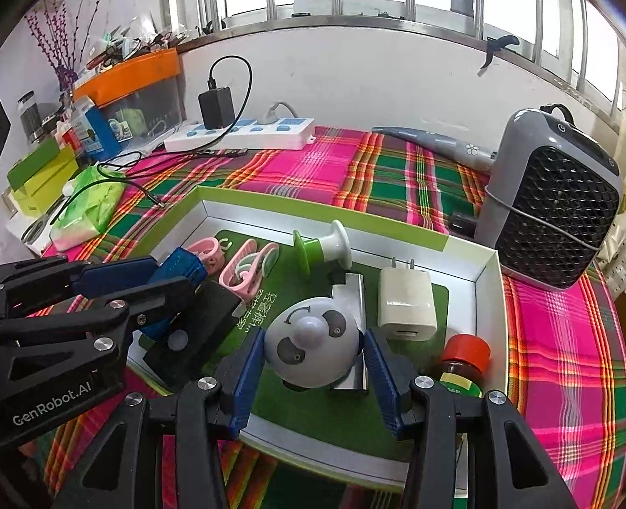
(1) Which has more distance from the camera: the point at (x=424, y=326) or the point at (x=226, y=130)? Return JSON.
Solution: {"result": "point at (x=226, y=130)"}
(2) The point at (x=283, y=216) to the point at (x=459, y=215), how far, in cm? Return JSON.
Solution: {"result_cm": 15.8}
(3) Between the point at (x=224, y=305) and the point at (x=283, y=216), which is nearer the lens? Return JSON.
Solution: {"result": "point at (x=224, y=305)"}
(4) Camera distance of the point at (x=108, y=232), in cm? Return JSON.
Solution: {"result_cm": 22.6}
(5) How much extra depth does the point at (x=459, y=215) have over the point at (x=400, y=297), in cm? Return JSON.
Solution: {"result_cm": 7.2}
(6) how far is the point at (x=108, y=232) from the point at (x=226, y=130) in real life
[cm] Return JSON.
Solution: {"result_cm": 21.3}
